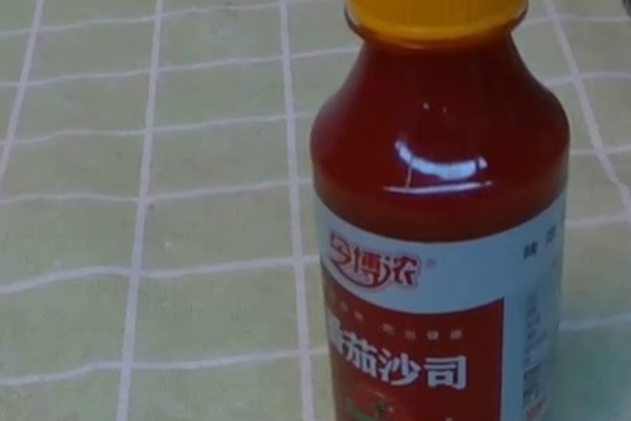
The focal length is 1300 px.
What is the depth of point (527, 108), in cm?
23.8
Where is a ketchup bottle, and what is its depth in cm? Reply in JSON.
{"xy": [441, 137], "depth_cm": 23.3}
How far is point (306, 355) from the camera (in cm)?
34.5
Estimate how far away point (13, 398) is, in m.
0.344
